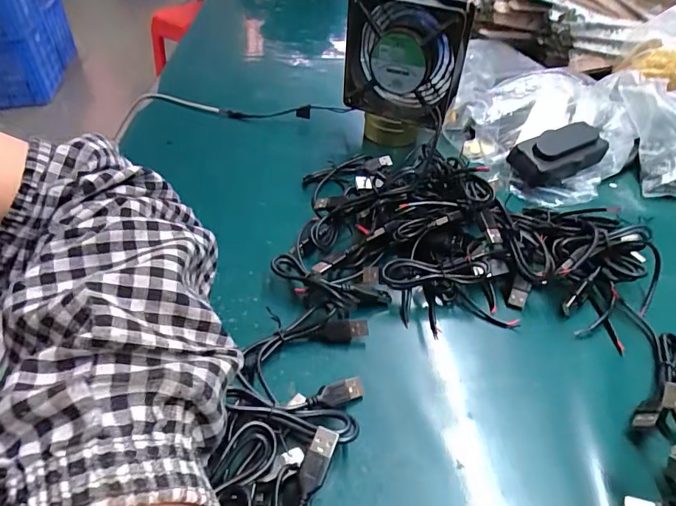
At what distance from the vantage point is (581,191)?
46.2 cm

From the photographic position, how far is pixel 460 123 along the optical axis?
530 mm

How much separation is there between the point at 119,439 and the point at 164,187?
0.18 meters

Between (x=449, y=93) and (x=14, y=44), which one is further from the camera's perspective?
(x=14, y=44)

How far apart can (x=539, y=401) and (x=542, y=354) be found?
0.130 ft

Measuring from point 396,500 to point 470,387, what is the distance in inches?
3.43

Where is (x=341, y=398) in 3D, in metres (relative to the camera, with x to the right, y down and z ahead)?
(0.002, 0.088, 0.278)

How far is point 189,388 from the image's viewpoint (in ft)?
0.61

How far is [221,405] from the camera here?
20.5 centimetres

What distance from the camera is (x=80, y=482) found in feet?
0.49

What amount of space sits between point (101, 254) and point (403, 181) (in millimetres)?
240

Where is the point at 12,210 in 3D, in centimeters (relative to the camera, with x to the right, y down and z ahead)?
(-17.3, -2.3, 24.5)

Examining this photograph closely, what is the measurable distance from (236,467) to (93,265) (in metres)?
0.13

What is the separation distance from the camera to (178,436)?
0.18m

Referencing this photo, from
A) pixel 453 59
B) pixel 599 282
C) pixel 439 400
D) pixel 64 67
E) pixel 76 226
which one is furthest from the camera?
pixel 64 67

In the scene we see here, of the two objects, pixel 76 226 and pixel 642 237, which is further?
pixel 642 237

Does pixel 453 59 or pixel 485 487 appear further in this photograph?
pixel 453 59

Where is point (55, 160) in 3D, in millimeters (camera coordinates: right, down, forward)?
(-160, -52, 261)

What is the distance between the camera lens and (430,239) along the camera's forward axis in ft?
1.24

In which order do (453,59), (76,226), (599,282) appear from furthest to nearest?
(453,59) → (599,282) → (76,226)

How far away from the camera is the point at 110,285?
0.21m

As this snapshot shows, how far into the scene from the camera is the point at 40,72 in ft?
7.65

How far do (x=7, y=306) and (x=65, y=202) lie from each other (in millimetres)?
65
